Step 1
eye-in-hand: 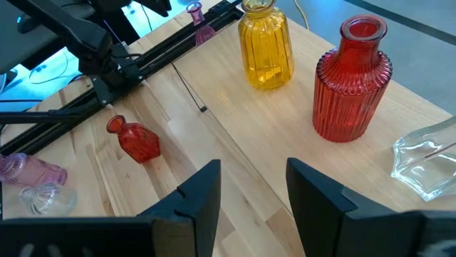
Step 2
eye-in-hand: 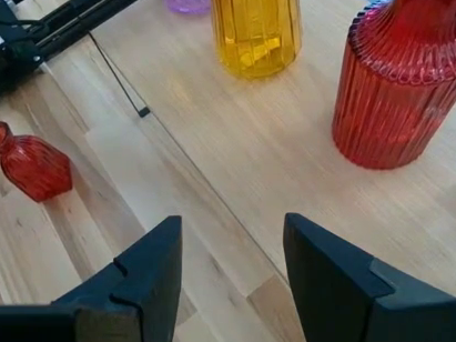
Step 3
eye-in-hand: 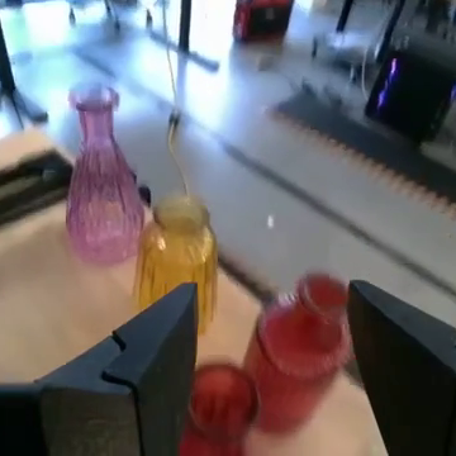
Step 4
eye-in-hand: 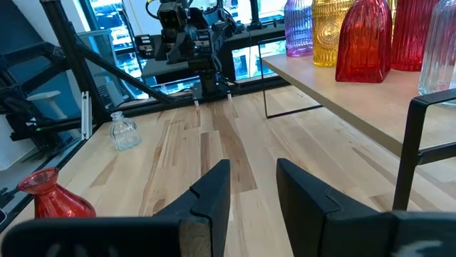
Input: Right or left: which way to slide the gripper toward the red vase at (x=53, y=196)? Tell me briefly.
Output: Left.
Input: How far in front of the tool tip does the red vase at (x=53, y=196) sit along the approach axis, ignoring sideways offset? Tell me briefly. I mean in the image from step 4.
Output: Around 0.144 m to go.
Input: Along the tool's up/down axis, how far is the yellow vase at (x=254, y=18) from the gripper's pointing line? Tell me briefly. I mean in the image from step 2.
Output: Looks like 0.064 m up.
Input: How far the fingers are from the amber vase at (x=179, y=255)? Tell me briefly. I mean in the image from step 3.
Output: 0.165 m away.
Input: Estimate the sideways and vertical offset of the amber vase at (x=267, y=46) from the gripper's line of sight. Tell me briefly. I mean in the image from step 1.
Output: Approximately 0.028 m right and 0.051 m up.
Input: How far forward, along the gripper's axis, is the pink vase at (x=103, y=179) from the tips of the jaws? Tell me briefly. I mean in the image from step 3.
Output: It's 0.223 m.
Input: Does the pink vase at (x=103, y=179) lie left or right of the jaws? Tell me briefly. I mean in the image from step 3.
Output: Left, as far as I can tell.
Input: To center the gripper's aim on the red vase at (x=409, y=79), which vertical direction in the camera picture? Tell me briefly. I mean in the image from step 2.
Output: Needs to go up.
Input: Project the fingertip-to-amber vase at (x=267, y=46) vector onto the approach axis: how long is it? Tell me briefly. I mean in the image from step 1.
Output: About 0.182 m, forward only.
